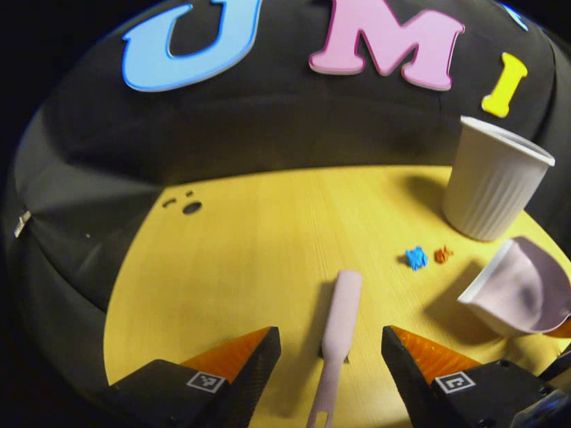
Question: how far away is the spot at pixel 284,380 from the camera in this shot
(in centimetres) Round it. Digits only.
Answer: 18

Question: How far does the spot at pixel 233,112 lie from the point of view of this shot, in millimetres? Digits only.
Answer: 358

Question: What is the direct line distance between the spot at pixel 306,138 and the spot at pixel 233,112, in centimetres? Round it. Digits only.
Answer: 16

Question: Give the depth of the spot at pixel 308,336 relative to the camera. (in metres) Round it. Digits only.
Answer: 0.22

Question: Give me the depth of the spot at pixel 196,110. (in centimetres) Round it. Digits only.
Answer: 34

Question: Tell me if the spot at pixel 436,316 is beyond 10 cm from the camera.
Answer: yes

